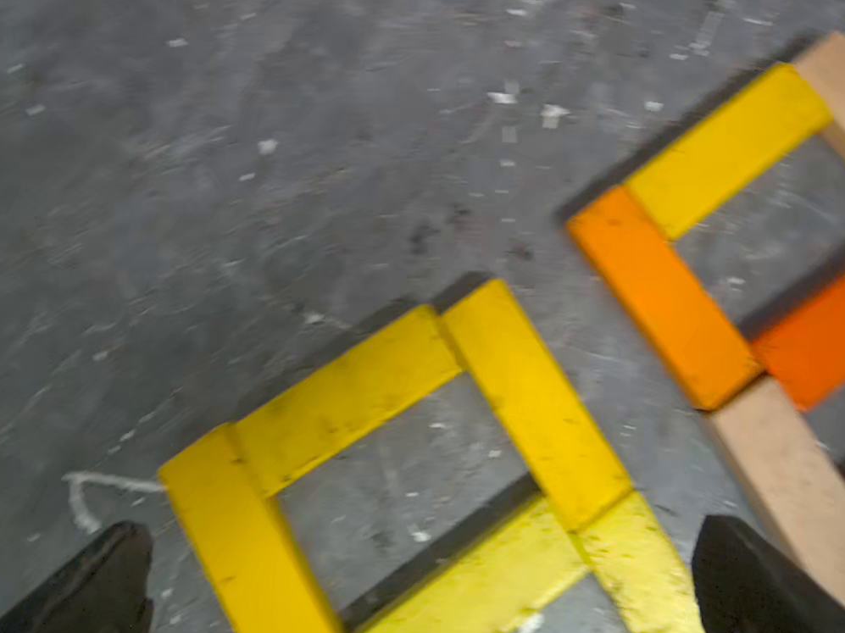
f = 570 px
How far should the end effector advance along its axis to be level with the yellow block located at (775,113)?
It's 17.9 cm.
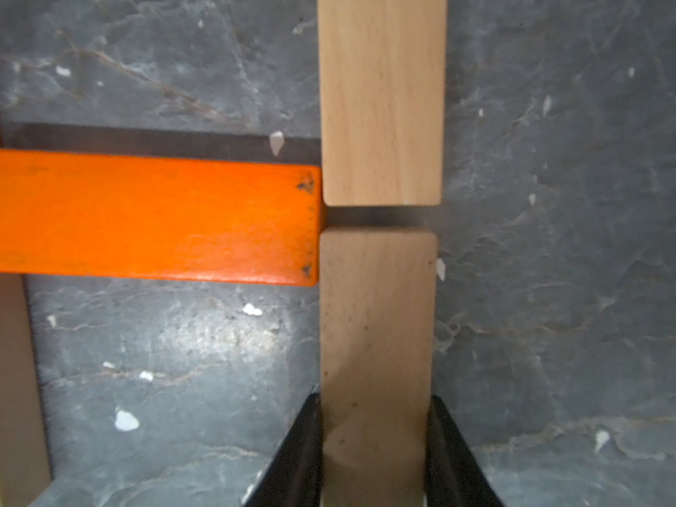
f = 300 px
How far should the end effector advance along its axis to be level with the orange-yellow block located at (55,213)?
It's 0.5 cm.
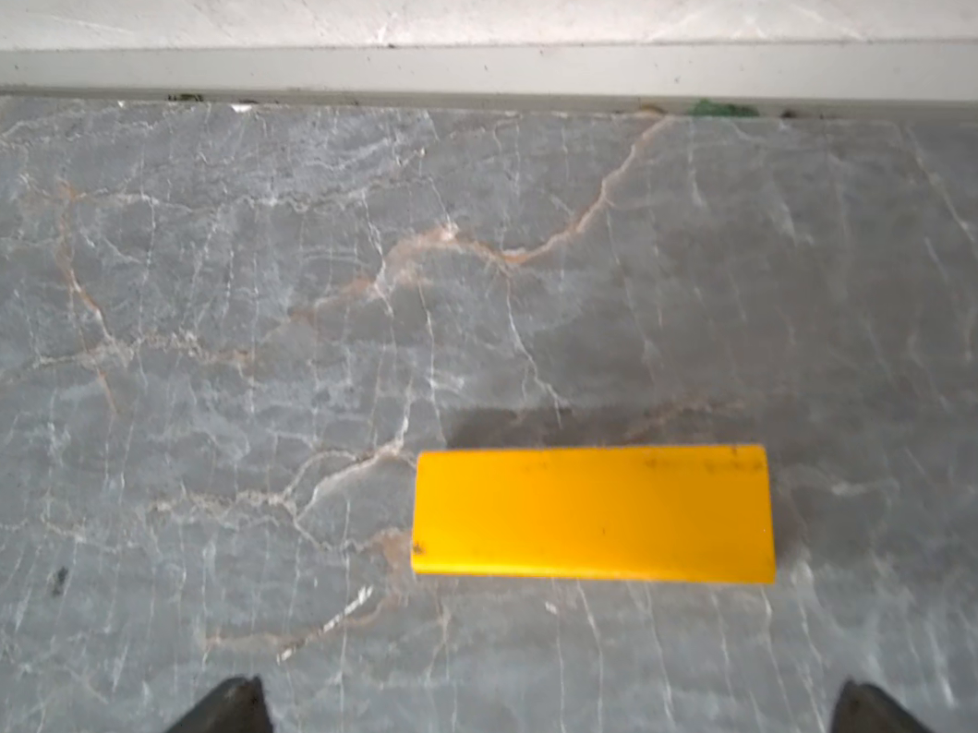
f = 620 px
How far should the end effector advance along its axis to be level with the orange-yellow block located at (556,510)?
It's 5.8 cm.
